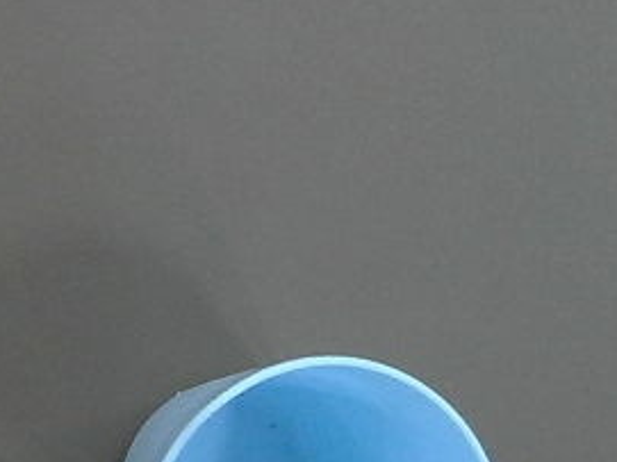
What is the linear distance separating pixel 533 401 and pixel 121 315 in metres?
0.124

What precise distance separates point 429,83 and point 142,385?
0.121m

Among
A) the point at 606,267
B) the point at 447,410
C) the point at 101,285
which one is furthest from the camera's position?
the point at 606,267

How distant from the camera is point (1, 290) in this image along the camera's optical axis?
10.64 inches

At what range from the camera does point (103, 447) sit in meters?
0.276

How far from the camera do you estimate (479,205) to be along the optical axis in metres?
0.317

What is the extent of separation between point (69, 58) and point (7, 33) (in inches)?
0.68

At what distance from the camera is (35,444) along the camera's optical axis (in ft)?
0.886

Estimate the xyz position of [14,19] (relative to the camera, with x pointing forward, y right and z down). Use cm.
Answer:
(27.6, -7.8, -5.7)

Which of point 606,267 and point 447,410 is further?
point 606,267

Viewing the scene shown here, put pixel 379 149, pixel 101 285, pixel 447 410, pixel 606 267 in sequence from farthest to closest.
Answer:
1. pixel 606 267
2. pixel 379 149
3. pixel 101 285
4. pixel 447 410

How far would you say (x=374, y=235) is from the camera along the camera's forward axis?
1.001 feet

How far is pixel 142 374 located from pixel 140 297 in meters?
0.020

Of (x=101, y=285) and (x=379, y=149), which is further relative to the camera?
(x=379, y=149)

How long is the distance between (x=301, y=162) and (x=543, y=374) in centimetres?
9.5

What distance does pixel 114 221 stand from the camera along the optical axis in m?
0.281

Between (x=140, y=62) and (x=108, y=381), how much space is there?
0.086 meters

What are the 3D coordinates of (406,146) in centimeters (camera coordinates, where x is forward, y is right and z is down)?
(31.1, 2.8, -2.5)

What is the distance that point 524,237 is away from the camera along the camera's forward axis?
1.053 feet

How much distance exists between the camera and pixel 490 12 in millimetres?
324

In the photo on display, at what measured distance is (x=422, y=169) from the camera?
31.2cm

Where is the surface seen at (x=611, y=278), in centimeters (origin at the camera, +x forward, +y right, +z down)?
(32.9, 9.2, 1.4)
